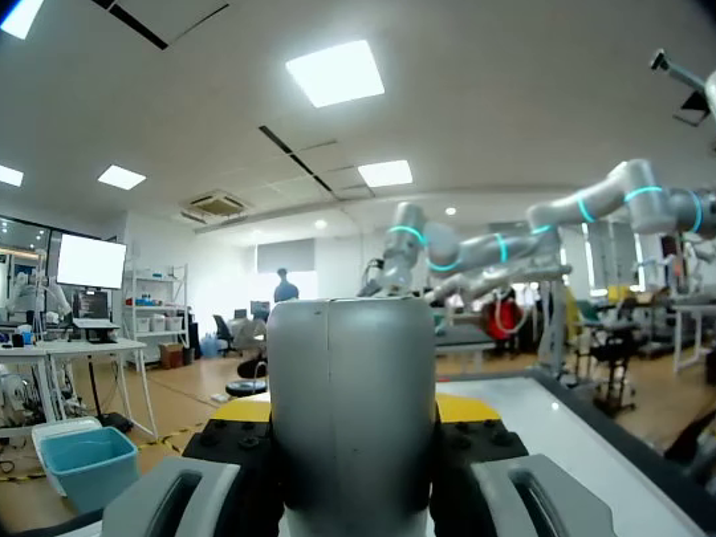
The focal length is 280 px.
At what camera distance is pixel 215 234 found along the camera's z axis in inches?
192.52

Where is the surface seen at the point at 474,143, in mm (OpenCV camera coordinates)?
(1271, -1380, 2693)

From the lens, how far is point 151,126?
6.121 ft

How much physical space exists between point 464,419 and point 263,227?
204.80 inches

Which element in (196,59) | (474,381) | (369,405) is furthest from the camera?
(196,59)

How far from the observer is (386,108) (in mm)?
2178

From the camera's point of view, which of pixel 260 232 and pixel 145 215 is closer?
pixel 145 215

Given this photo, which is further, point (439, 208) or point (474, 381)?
point (439, 208)

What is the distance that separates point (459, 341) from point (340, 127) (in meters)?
2.145

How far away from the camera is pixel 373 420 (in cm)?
6.6

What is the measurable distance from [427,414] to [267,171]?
355.0cm

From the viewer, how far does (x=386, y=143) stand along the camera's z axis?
2792 millimetres

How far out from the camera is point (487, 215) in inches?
180.71

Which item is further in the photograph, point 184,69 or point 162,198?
point 162,198

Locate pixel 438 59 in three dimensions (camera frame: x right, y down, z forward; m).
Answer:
(0.573, -1.521, 1.557)

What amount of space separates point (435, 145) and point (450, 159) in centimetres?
39.6

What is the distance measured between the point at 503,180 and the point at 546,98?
1822mm

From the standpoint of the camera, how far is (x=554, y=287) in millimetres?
1985

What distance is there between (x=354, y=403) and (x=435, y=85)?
242.7 cm

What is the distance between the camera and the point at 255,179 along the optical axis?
132.54 inches

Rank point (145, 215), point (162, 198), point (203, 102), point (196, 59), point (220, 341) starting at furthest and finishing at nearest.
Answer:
point (220, 341)
point (145, 215)
point (162, 198)
point (203, 102)
point (196, 59)

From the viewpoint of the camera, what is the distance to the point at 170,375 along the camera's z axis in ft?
9.888

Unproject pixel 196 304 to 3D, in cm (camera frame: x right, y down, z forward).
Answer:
(-303.3, 65.9, 464.7)
